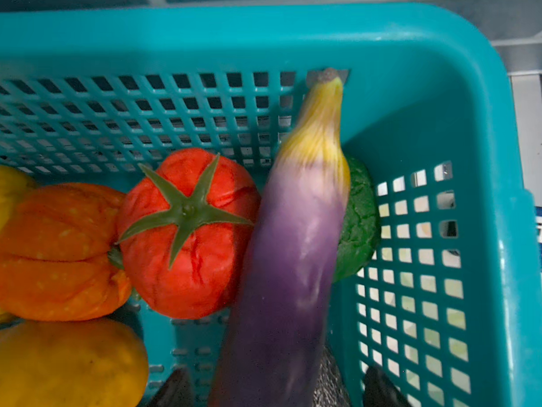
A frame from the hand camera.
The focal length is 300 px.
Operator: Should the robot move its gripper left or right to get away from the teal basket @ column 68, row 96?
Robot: right
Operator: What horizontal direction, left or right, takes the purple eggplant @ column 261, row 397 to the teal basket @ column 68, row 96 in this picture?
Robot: left
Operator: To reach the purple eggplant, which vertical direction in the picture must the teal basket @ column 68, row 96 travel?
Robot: down
